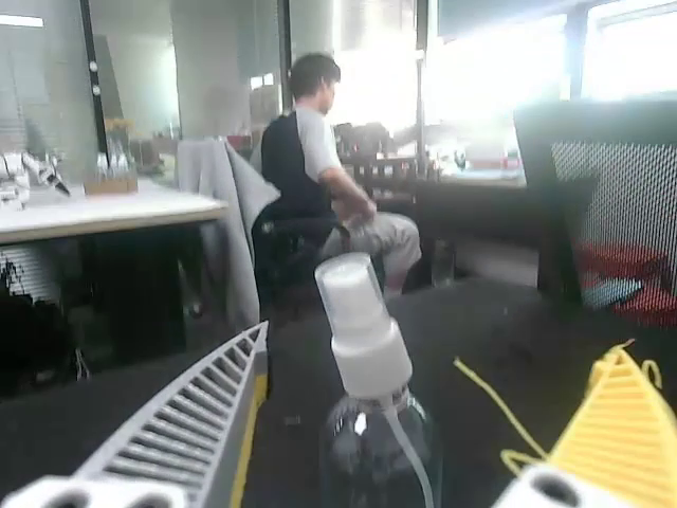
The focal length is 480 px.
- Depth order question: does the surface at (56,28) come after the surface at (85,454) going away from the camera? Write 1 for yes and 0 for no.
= 1
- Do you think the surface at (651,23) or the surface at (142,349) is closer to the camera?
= surface at (142,349)
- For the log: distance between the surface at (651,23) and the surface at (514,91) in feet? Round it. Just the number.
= 2
